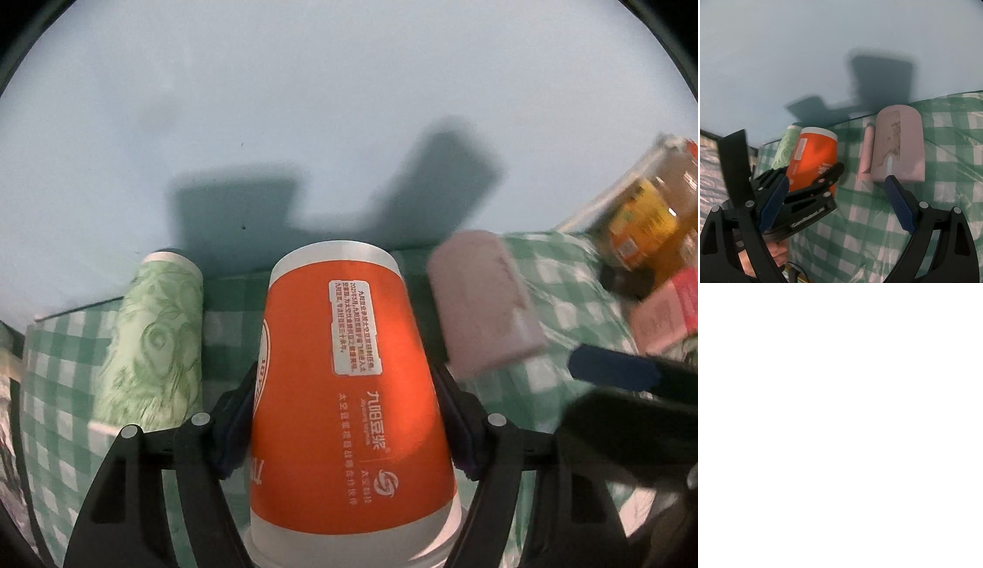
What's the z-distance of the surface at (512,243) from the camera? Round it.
28 cm
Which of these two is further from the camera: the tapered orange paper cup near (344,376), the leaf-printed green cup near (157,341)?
the leaf-printed green cup
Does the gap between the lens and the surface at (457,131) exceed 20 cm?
no
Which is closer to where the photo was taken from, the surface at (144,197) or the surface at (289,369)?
the surface at (289,369)
